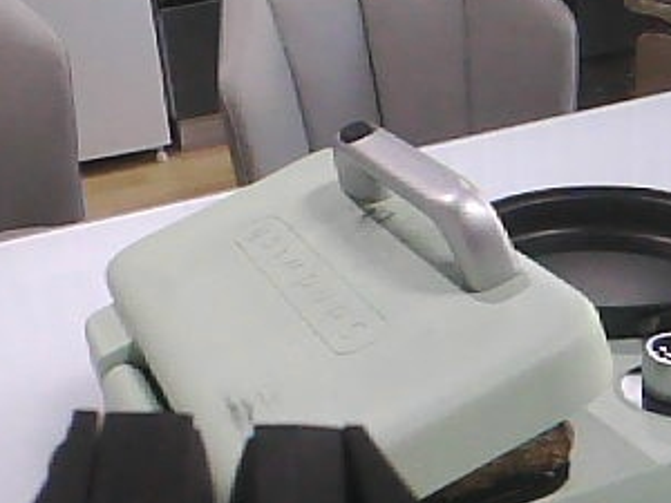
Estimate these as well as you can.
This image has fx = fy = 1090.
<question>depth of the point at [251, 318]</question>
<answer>about 20 inches</answer>
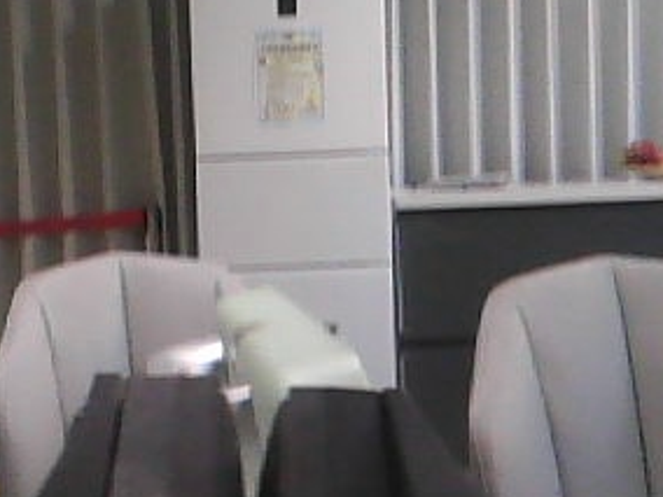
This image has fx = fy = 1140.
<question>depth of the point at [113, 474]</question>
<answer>about 4 inches</answer>
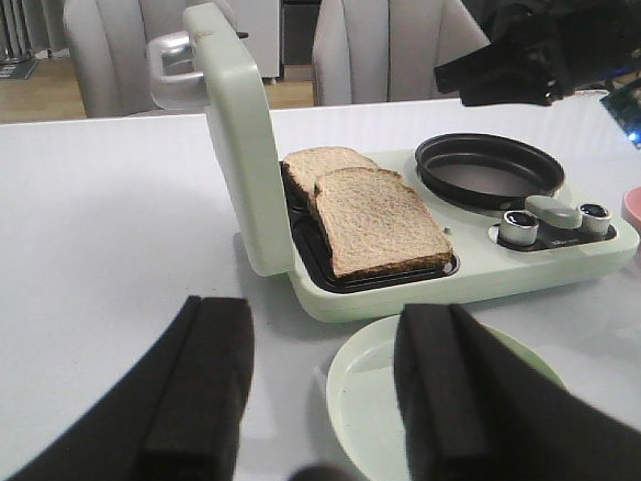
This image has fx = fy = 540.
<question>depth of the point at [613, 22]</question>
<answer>about 14 inches</answer>
